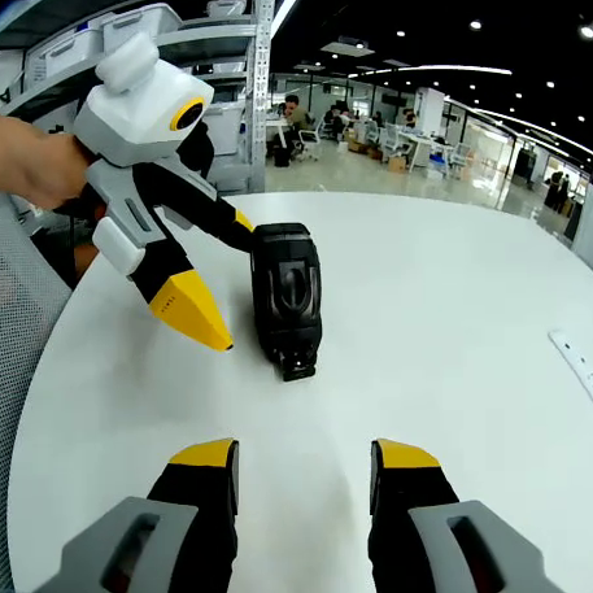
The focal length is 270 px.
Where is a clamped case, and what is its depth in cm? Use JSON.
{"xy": [283, 254], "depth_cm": 17.9}
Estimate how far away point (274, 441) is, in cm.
15.9
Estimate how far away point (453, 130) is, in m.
4.236
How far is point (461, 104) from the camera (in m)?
3.934
